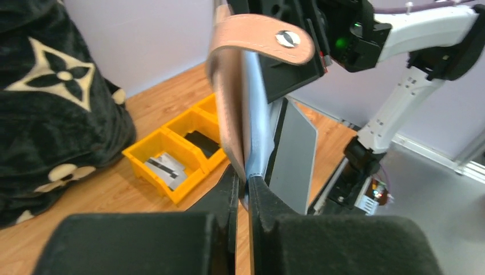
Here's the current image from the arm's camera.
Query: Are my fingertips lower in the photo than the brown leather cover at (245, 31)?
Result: Yes.
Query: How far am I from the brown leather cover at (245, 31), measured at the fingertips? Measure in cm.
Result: About 7.7 centimeters.
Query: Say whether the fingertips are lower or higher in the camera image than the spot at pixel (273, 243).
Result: Higher.
